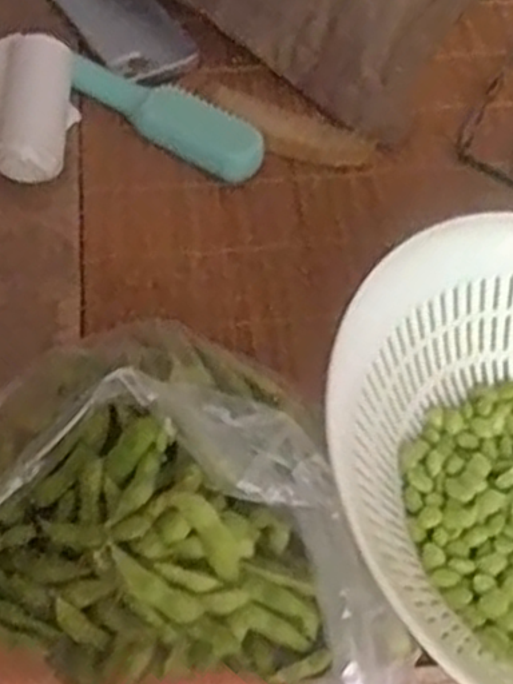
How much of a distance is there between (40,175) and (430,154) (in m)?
0.282

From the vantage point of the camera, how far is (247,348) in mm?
590

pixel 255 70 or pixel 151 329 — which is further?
pixel 255 70

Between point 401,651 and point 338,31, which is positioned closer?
point 401,651

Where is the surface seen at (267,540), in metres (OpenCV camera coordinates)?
(0.005, 0.097, 0.475)

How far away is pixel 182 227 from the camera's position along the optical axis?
2.088 ft

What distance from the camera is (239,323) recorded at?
1.960 ft

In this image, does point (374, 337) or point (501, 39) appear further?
point (501, 39)

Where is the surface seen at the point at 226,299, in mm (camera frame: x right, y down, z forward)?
(-20, -28, 608)

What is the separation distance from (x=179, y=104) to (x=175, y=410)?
290mm

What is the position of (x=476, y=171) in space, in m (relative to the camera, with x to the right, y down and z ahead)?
(0.160, -0.124, 0.678)

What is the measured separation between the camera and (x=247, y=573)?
470 millimetres

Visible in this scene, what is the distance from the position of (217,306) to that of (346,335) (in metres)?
0.145

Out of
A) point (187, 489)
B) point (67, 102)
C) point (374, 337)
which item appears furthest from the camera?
point (67, 102)

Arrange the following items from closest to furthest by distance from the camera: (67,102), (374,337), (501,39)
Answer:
1. (374,337)
2. (67,102)
3. (501,39)

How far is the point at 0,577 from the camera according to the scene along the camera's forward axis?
465 mm

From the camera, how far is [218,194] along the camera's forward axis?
2.140 feet

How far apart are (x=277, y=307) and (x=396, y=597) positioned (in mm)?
228

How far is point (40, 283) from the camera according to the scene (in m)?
0.602

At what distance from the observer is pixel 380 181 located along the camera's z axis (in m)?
0.665

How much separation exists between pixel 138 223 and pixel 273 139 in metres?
0.120

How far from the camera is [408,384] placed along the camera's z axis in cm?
53.2

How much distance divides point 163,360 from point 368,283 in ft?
0.375
